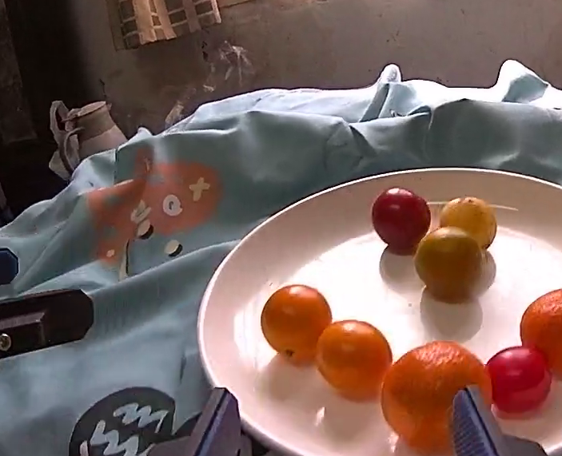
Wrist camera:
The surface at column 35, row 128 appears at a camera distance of 1.53 m.
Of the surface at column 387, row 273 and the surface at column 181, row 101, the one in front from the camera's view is the surface at column 387, row 273.
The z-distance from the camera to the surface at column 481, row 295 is 0.26 m.
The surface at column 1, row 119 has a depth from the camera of 1.63 m.
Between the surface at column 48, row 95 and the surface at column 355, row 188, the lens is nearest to the surface at column 355, row 188.
